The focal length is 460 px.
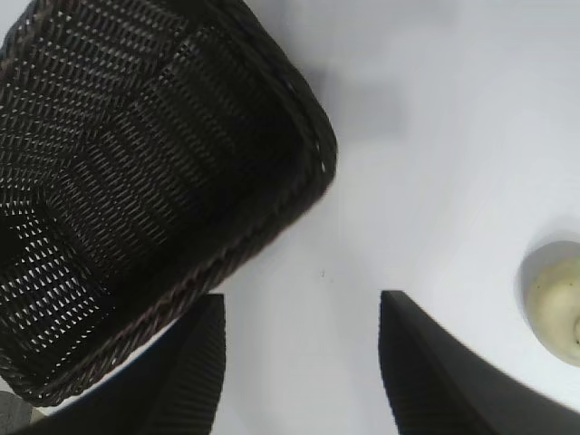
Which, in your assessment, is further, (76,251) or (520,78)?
(76,251)

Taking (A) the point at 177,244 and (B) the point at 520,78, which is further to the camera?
(A) the point at 177,244

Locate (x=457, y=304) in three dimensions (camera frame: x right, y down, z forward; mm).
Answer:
(105, 62, 299)

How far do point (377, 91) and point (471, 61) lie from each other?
0.060 metres

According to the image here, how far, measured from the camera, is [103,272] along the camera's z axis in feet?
1.226

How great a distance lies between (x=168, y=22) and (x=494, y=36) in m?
0.214

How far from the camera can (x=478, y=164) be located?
0.959 feet

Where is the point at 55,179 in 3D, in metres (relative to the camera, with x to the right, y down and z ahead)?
(-0.184, -0.021, 0.364)

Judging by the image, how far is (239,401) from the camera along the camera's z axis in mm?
346

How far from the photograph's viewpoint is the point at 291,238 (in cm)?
33.1

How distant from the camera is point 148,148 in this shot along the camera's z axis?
0.357 m

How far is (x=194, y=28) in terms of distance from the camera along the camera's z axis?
0.335 m

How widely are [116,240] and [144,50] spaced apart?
148 millimetres

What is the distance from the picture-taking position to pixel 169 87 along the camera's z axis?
0.347 meters

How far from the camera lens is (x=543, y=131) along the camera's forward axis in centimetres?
28.1

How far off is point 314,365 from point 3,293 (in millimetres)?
227

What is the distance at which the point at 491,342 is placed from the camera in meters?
0.293

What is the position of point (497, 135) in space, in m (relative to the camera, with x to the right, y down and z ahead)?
(0.126, -0.044, 0.288)

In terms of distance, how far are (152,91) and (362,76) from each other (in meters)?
0.156

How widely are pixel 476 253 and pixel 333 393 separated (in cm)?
13.6

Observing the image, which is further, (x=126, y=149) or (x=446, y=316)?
(x=126, y=149)
